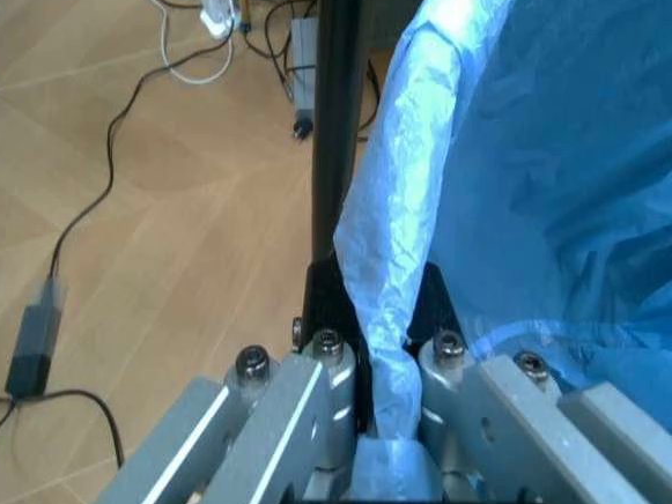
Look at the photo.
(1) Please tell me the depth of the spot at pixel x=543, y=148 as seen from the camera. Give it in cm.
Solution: 17.4 centimetres, roughly.
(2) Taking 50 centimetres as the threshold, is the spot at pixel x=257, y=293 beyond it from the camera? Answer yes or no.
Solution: Yes.
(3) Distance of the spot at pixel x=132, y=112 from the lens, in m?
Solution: I'd estimate 0.953 metres.
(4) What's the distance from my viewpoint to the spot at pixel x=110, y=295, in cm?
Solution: Looks like 77.1 centimetres.
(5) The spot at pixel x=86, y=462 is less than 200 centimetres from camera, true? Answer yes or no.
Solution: Yes.
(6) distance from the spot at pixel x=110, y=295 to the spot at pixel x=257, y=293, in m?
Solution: They're about 0.303 metres apart.
